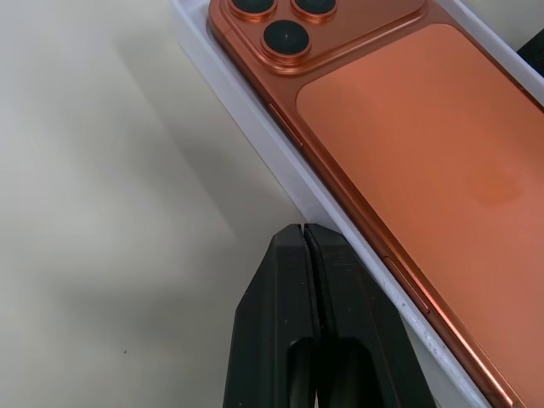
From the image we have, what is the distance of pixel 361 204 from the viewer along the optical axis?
0.083m

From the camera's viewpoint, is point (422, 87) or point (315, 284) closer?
point (315, 284)

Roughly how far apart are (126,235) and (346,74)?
79 millimetres

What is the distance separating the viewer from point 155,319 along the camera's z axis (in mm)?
90

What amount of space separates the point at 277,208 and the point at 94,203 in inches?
2.19

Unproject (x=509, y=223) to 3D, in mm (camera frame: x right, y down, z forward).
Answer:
(63, 5, 87)

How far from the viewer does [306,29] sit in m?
0.099

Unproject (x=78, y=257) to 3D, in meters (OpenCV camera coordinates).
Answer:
(-0.055, 0.015, 0.094)

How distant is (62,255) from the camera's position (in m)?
0.094

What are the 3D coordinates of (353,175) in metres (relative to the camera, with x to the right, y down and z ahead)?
(0.021, -0.008, 0.086)

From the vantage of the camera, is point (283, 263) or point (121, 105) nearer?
point (283, 263)

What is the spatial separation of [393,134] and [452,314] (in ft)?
0.156

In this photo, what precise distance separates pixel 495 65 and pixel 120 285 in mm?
131

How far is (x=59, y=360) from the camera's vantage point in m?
0.085

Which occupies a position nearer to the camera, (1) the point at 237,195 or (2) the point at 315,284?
(2) the point at 315,284

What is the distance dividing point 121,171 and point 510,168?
0.114m

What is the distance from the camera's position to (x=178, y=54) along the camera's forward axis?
4.69 inches

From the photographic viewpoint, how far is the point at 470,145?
0.306 feet

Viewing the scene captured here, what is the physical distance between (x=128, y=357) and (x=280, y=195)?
62 mm

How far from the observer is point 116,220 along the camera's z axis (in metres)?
0.100

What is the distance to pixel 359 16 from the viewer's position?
0.339 ft
